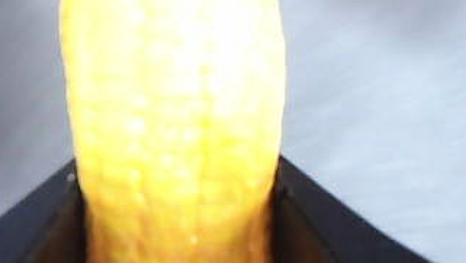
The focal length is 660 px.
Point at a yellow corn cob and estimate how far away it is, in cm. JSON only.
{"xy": [172, 34], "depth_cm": 11.5}
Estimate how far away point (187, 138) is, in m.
0.117
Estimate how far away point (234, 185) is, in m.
0.122
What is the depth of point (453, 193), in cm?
35.0
